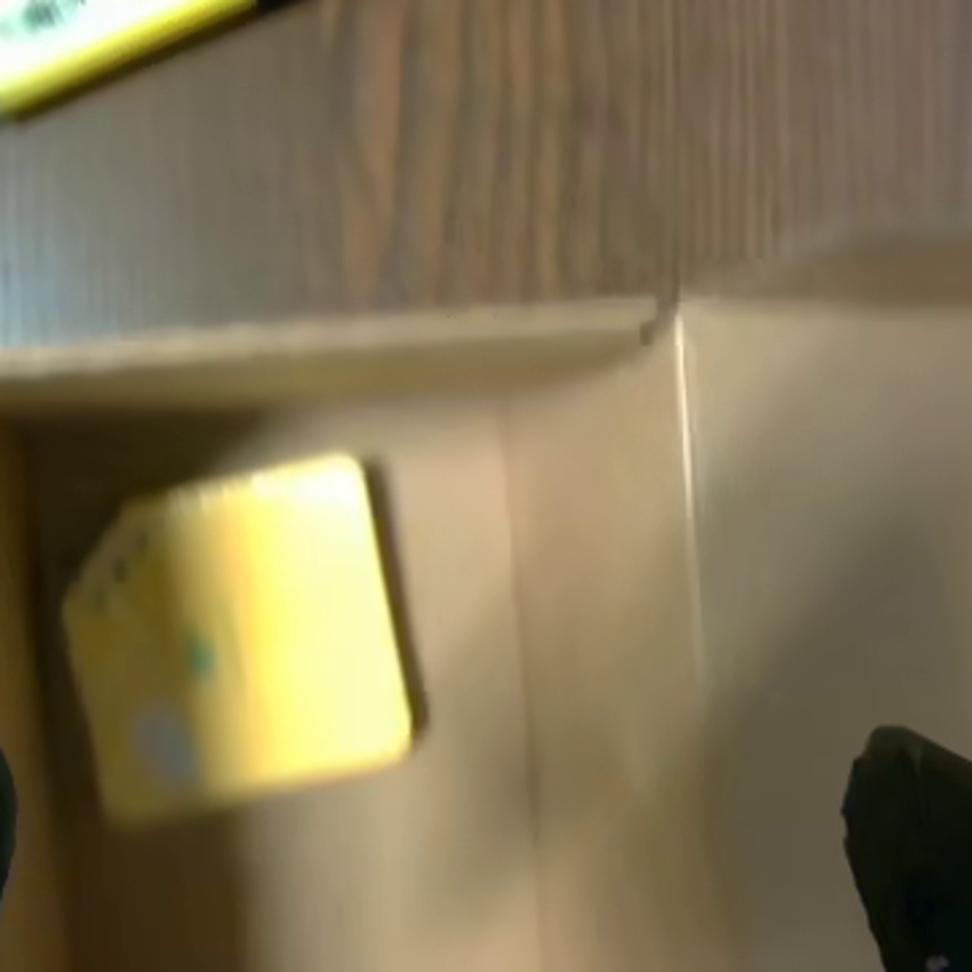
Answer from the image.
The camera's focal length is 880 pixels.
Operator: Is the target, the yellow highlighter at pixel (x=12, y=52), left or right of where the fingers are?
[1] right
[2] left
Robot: 2
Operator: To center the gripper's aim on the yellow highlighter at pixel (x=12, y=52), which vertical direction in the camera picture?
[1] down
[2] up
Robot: 2
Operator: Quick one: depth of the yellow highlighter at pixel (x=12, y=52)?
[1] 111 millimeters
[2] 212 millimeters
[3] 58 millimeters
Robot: 2
